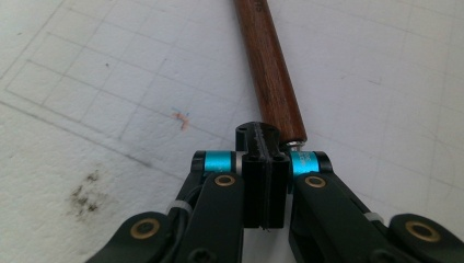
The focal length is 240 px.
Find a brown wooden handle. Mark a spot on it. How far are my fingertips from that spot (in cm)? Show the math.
Where the fingertips would meet: at (252, 147), depth ≈ 11.4 cm
Brown wooden handle: at (280, 115), depth ≈ 9.4 cm
Forward = object depth - fingertip depth = 9.4 - 11.4 = -2.0 cm
Right of the fingertips ≈ 1.0 cm
Down from the fingertips ≈ -1.4 cm
Straight-line distance = √(forward² + right² + down²) = √((-2.0)² + 1.0² + (-1.4)²) = 2.6 cm
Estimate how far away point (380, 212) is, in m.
0.104
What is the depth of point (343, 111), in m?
0.120
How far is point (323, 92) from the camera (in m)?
0.123
